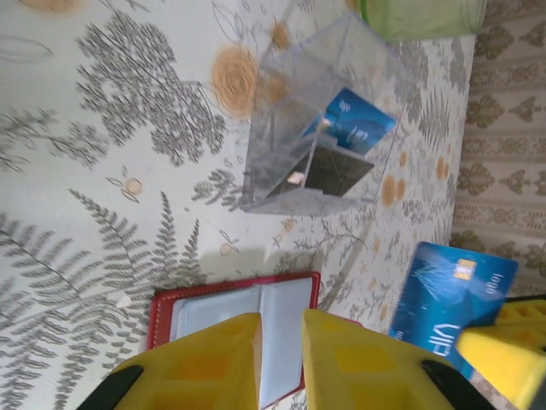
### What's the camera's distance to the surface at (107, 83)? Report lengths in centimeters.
14.8

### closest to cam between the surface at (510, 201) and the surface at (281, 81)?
surface at (281, 81)

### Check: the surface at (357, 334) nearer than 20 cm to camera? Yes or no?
Yes.

